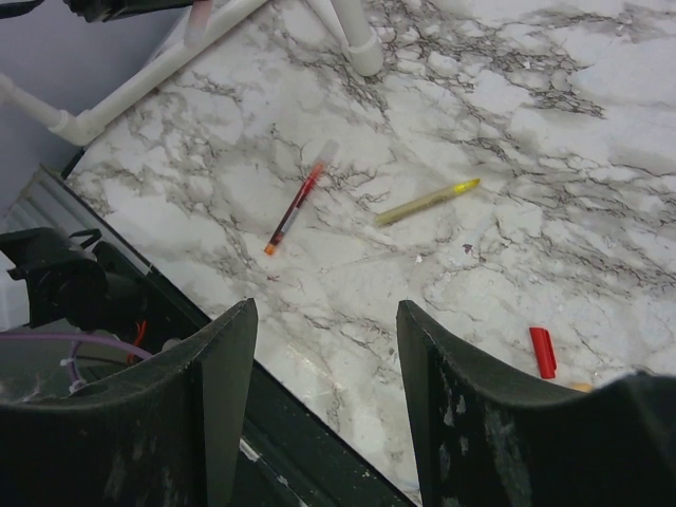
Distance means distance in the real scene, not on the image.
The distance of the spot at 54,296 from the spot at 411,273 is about 0.319 m.
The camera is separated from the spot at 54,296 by 0.357 m.
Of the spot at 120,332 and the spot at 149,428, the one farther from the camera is the spot at 120,332.
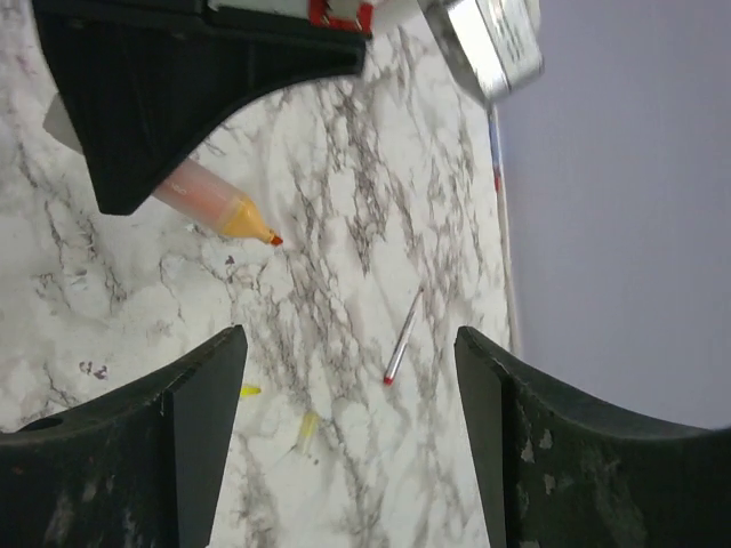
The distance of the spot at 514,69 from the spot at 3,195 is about 0.324 m.
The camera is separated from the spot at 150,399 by 0.087 m.
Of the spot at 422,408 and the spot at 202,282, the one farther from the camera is the spot at 422,408.
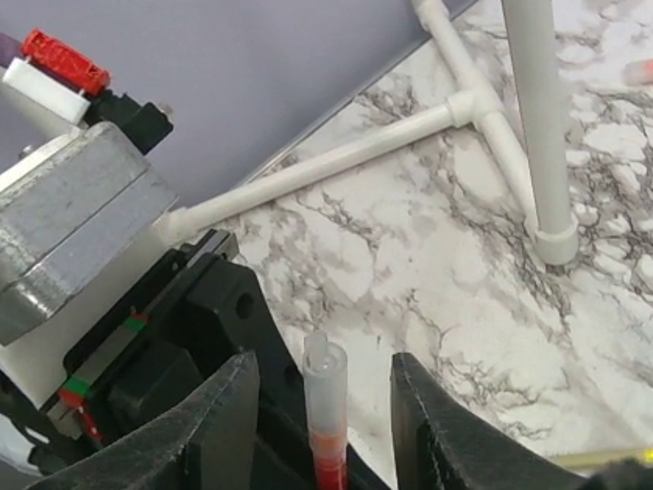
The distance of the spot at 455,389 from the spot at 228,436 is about 0.401 m.
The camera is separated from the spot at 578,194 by 0.541 m.
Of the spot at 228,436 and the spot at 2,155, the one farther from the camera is the spot at 2,155.
